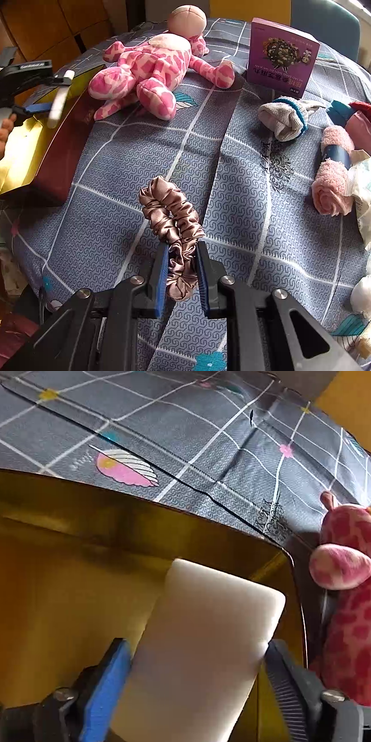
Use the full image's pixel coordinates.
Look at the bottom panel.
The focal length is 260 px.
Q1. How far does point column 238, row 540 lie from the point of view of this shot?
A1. ~181 millimeters

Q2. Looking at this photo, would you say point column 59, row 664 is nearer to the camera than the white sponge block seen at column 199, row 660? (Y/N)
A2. N

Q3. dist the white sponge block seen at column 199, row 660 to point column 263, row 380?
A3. ~688 millimeters

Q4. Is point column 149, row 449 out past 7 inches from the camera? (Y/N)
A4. Y

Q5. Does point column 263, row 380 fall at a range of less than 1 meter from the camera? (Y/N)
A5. Y

